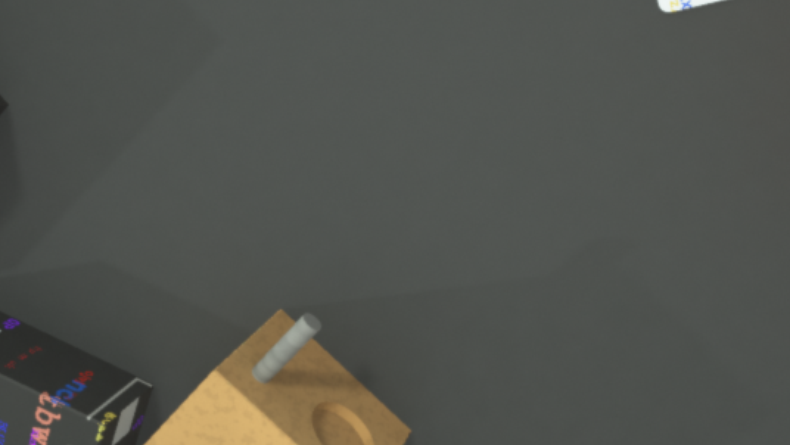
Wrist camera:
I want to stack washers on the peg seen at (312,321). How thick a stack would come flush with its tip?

28 millimetres

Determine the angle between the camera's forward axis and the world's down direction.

23 deg

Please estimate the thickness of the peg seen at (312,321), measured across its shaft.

7 millimetres

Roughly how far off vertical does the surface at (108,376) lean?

0 deg

